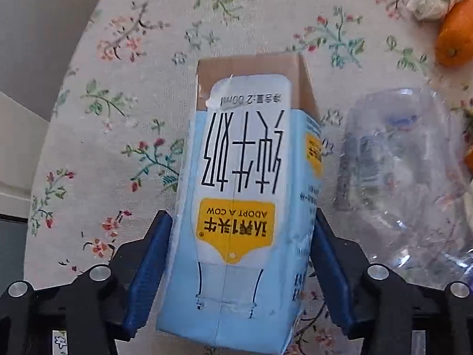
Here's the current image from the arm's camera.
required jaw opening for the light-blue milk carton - 51 mm
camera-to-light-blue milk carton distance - 101 mm
